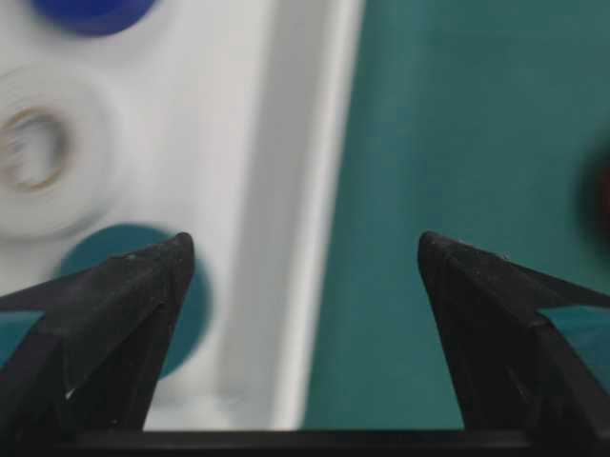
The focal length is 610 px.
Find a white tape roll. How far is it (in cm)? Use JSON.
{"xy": [58, 133], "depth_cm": 27.4}
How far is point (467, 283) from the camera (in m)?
0.125
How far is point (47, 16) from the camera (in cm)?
29.1
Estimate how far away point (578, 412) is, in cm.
8.8
